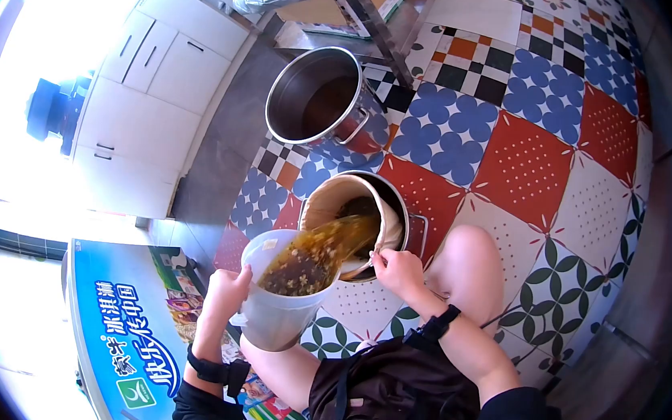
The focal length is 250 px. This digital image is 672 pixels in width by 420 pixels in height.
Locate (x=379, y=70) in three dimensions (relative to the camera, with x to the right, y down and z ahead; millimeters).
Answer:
(176, -551, 859)

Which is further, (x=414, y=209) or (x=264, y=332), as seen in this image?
(x=414, y=209)

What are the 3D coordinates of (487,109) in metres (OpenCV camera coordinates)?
(0.500, -0.321, 0.649)

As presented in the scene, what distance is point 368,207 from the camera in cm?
69.9

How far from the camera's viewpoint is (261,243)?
1.599 ft

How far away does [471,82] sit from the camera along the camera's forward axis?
2.219ft

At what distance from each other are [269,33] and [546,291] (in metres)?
1.940

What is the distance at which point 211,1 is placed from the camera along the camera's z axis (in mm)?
630

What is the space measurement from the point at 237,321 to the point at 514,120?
0.940m

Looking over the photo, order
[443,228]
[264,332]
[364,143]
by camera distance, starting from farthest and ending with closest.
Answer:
[364,143] → [443,228] → [264,332]

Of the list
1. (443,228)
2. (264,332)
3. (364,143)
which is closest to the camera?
(264,332)

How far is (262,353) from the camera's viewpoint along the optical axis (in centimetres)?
62.7

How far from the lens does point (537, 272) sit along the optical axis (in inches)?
20.83

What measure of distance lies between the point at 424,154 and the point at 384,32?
1.308 ft

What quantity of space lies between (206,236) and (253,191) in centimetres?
48.1

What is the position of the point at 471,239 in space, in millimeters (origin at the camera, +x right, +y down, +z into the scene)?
(261, 59, 423)

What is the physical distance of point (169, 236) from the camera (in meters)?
1.648

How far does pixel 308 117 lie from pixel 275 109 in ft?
0.448

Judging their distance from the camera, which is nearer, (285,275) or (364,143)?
(285,275)

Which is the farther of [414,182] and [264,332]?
[414,182]

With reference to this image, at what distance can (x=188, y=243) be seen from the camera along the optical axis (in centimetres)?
148.9

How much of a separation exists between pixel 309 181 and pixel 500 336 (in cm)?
87.8

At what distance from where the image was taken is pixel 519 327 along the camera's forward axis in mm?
530
